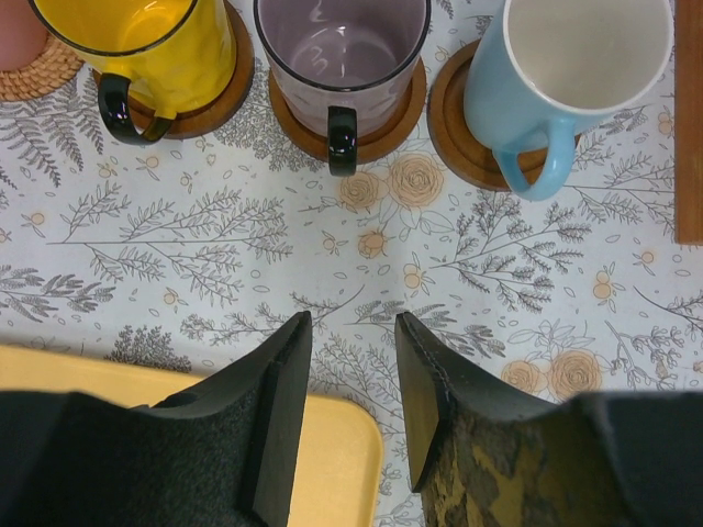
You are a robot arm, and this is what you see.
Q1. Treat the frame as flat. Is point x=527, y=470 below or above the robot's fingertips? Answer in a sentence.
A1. In the frame, point x=527, y=470 is below the robot's fingertips.

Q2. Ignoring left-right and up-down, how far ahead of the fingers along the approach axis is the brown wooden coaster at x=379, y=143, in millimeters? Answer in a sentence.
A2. To be level with the brown wooden coaster at x=379, y=143, the gripper must still advance 174 millimeters.

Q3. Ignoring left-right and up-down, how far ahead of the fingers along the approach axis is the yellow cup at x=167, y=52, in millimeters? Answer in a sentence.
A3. To be level with the yellow cup at x=167, y=52, the gripper must still advance 142 millimeters.

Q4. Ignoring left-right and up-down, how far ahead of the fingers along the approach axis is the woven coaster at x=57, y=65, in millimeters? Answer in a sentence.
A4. To be level with the woven coaster at x=57, y=65, the gripper must still advance 214 millimeters.

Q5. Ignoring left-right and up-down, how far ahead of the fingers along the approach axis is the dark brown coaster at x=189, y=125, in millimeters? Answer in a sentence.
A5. To be level with the dark brown coaster at x=189, y=125, the gripper must still advance 180 millimeters.

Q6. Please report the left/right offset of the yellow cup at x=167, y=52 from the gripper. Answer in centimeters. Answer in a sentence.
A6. Taken left-right from the claw, the yellow cup at x=167, y=52 is located 9.5 centimeters to the left.

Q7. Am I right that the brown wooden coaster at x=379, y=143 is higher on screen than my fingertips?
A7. Yes.

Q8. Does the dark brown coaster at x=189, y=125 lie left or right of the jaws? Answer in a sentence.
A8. Relative to the end effector, the dark brown coaster at x=189, y=125 falls on the left.

